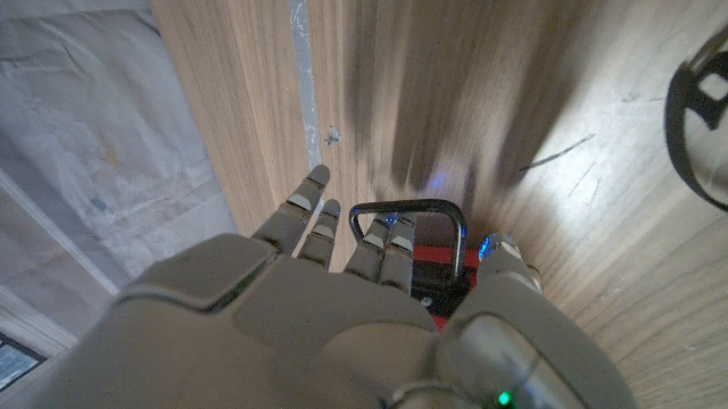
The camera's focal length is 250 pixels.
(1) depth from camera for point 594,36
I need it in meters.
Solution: about 0.115m
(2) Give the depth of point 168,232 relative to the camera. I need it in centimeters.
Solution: about 43.9cm
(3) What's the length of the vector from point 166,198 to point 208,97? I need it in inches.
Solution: about 7.3in
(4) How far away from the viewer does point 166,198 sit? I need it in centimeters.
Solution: about 41.7cm
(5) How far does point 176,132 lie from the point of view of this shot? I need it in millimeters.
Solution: about 395mm
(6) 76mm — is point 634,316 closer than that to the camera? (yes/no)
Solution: no
